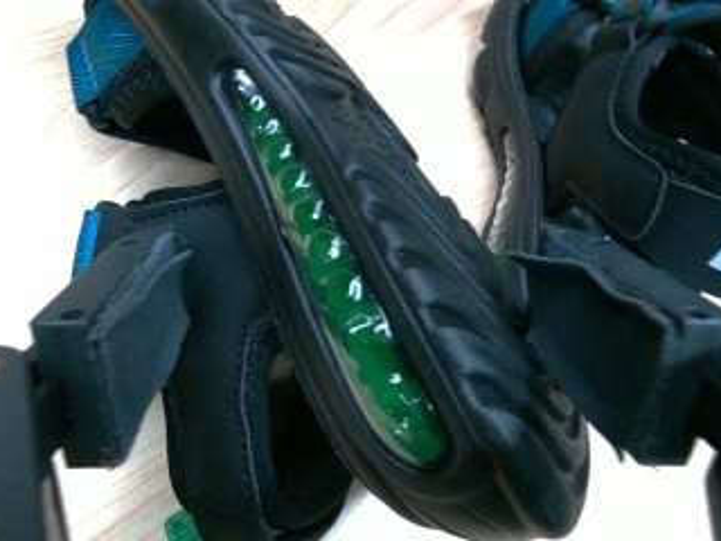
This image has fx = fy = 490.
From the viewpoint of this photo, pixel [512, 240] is 16 cm away.
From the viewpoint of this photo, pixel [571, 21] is 18 cm away.
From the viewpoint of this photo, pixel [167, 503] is 12 cm away.
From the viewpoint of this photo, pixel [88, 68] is 14 cm away.
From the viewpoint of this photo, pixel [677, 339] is 7 cm away.
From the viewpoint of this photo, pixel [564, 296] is 8 cm away.
